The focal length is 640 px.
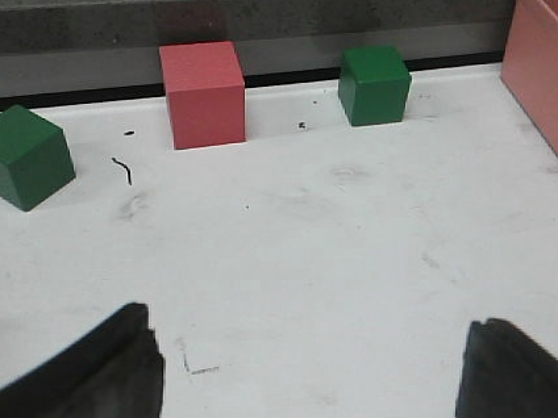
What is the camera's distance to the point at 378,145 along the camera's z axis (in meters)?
0.550

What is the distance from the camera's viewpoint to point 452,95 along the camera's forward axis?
59.8 cm

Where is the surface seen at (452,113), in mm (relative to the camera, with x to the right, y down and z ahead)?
(158, -87, 581)

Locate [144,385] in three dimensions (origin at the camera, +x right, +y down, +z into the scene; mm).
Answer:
(-21, 28, 105)

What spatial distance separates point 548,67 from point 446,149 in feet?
0.351

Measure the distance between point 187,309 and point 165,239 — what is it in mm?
64

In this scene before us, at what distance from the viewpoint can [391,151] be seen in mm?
546

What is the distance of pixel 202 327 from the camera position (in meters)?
0.425

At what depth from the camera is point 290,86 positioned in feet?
1.972

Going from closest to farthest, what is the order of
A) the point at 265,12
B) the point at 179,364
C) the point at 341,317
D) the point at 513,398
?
the point at 513,398 → the point at 179,364 → the point at 341,317 → the point at 265,12

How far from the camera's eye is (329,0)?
54.2 centimetres

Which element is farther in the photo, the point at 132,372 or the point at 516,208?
the point at 516,208

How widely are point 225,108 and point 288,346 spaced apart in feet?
0.658

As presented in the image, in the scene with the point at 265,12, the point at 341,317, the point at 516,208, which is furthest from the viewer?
the point at 265,12

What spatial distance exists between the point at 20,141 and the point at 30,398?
0.419 m

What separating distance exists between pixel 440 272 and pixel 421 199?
73mm

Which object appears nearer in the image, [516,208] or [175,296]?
[175,296]

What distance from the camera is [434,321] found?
432 mm

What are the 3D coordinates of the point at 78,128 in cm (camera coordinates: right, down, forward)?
(-16.6, -6.7, 55.1)

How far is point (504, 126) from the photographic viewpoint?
0.570 metres

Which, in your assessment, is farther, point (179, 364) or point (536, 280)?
point (536, 280)

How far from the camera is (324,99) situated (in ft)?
1.934
